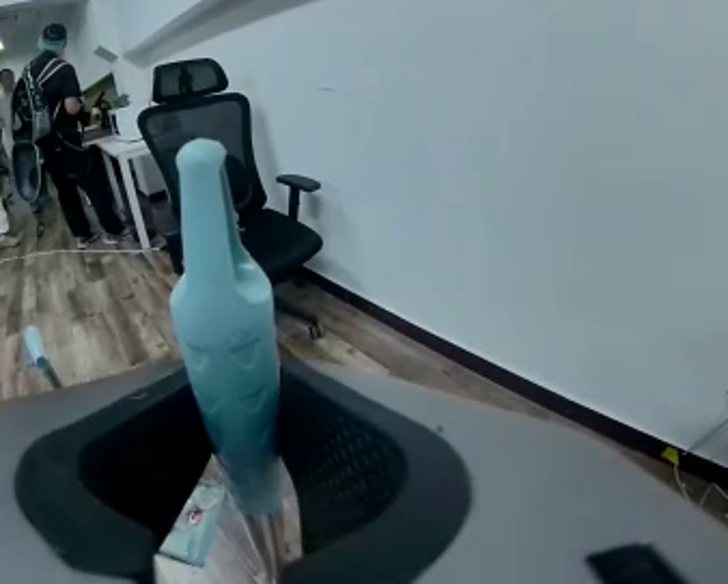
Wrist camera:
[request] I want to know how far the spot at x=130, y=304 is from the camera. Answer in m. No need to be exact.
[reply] 1.51 m.
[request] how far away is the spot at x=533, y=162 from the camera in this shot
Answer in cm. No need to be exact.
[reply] 83 cm.
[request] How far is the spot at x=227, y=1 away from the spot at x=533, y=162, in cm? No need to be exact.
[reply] 150 cm.
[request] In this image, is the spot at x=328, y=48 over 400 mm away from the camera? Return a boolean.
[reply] True
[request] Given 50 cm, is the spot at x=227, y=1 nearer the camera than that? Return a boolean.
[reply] False
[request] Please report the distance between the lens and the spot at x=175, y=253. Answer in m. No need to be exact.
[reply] 1.06 m.
